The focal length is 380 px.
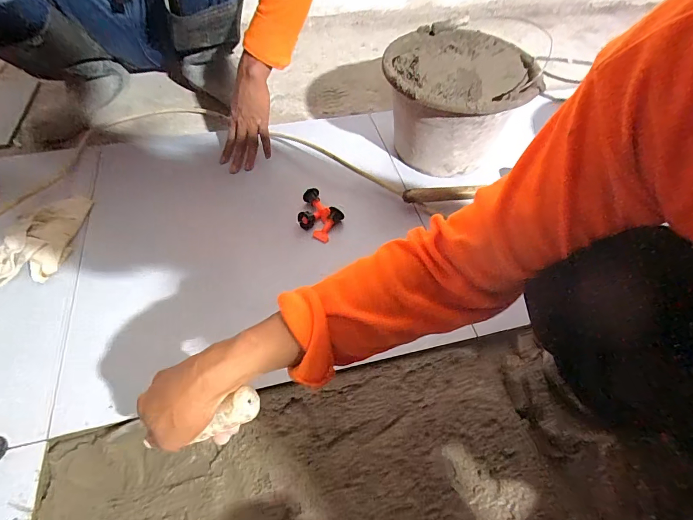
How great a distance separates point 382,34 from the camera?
1244 millimetres

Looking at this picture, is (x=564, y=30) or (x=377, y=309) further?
(x=564, y=30)

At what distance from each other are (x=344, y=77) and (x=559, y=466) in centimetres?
100.7

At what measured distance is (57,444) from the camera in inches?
18.81

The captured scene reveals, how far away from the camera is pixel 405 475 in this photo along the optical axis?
0.48 m

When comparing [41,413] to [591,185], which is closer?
[591,185]

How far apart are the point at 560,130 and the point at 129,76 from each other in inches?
42.58

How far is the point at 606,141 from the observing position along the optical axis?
20.7 centimetres

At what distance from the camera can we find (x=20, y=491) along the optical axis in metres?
0.45

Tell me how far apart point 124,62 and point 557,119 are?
1.06 meters

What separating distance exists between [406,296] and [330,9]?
44.73 inches

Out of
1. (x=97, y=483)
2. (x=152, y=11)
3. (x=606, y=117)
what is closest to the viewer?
(x=606, y=117)

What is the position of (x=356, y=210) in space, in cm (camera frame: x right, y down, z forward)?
(1.8, -9.6, 72.0)

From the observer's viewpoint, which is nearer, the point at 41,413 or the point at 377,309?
the point at 377,309

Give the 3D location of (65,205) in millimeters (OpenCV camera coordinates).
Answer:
(-516, -100, 691)

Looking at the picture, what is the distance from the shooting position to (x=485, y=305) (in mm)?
335

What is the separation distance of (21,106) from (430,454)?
1097 millimetres

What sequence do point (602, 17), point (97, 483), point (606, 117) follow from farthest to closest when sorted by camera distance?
point (602, 17) > point (97, 483) > point (606, 117)

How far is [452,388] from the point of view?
544 millimetres

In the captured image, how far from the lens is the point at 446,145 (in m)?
0.72

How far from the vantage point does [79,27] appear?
2.492ft

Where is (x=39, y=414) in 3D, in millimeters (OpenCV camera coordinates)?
(-406, 204, 498)

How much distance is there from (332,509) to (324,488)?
0.03 m
